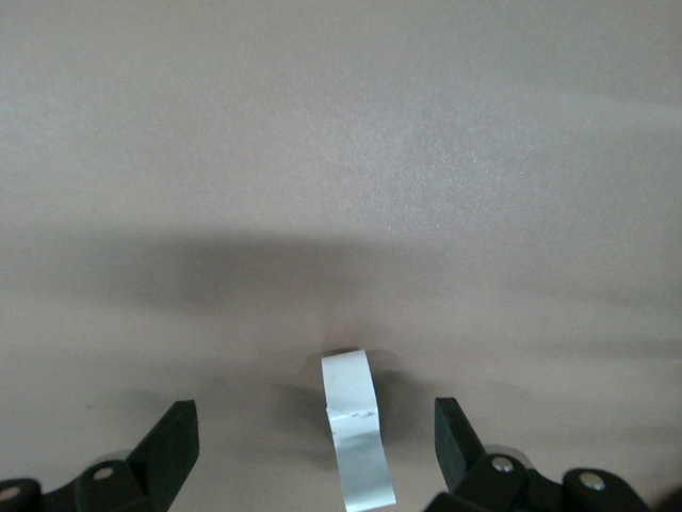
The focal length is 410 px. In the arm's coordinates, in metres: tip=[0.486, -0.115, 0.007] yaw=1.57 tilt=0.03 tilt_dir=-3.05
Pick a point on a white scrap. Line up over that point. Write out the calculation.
White scrap: pixel (356, 443)
Going straight down, the gripper lands at: (317, 400)
Offset right in the image ≈ 0.016 m
Offset up in the image ≈ -0.008 m
Image right, in the arm's axes = (cos(yaw), sin(yaw)) = (cos(1.57), sin(1.57)) = (0.001, 1.000)
Image up, in the arm's axes = (-sin(yaw), cos(yaw)) = (-1.000, 0.001)
Move = offset right × image right + offset up × image up = 0.016 × (0.001, 1.000) + (-0.008) × (-1.000, 0.001) = (0.008, 0.016) m
New position = tip + move = (0.486, -0.115) + (0.008, 0.016) = (0.494, -0.099) m
Length of the move = √(0.008² + 0.016²) = 0.018 m
Lined up already (within 0.02 m)? 0.018 < 0.02, so yes
